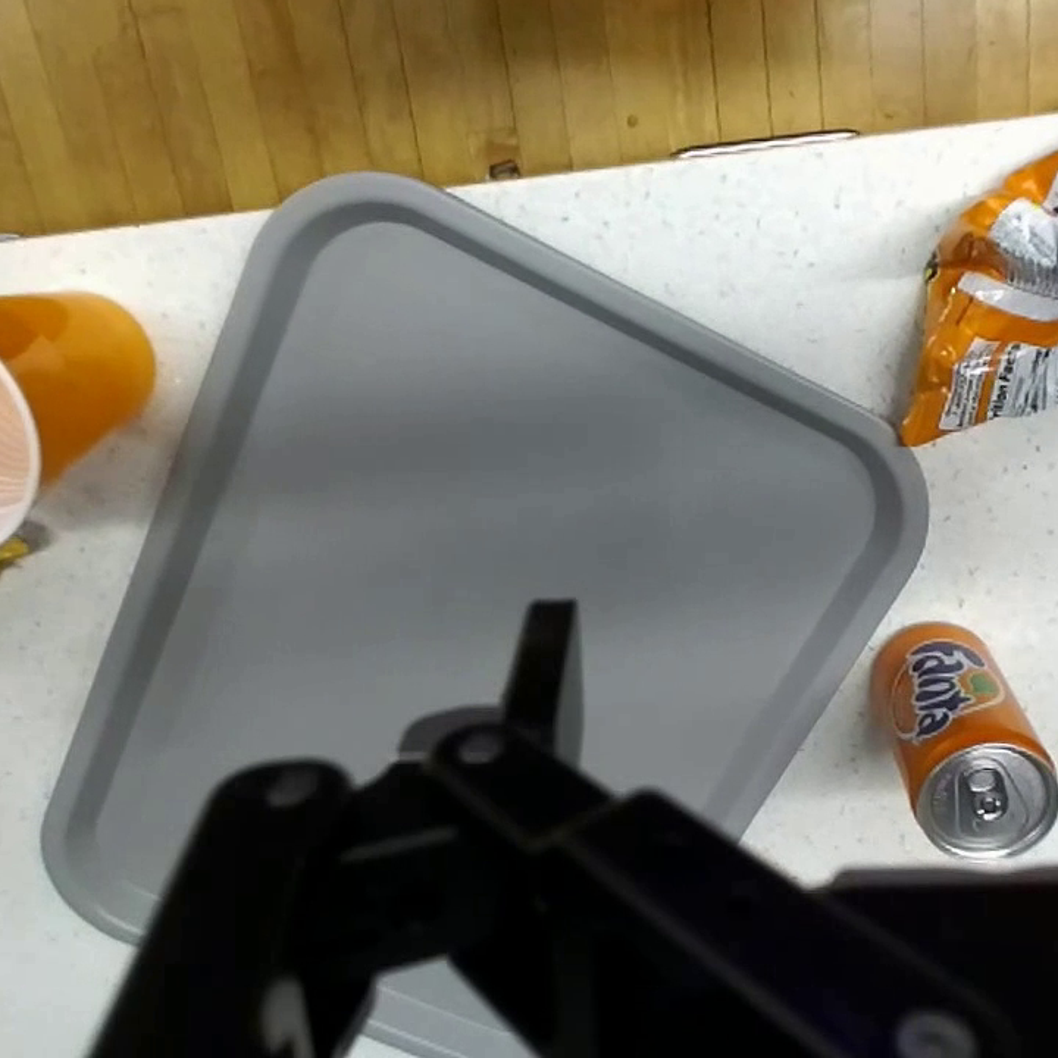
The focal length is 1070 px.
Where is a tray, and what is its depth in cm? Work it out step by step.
Location: (423, 515)
Opposite edges: (153, 518), (796, 754)
Size in the image = √((796 - 153)² + (754 - 518)²) = 685 px
Actual size ≈ 30.5 cm
Depth = focal length · actual size / size in the image = 1070 · 30.5 / 685 = 47.6 cm
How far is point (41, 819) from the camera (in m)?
0.536
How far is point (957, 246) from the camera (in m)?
0.405
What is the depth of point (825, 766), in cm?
52.4
